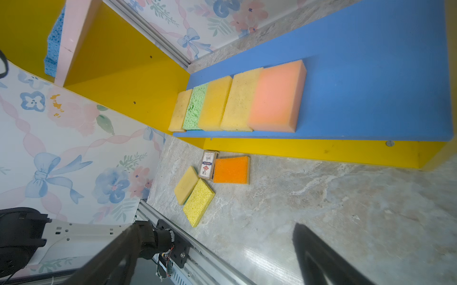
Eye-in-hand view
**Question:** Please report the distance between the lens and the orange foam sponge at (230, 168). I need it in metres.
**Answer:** Around 0.456 m.

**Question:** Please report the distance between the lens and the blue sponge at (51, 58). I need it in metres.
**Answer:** Around 0.240 m.

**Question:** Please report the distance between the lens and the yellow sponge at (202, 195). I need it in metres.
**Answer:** Around 0.502 m.

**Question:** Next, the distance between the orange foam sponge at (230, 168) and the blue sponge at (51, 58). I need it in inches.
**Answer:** Around 16.0 in.

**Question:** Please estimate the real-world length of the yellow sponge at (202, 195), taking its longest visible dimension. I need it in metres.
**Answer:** Around 0.120 m.

